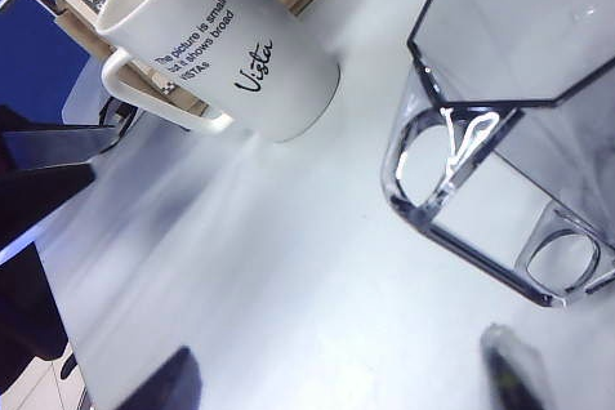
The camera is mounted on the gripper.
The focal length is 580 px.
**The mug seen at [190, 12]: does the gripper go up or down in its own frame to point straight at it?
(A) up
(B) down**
B

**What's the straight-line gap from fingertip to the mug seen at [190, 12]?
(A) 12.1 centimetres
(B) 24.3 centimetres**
B

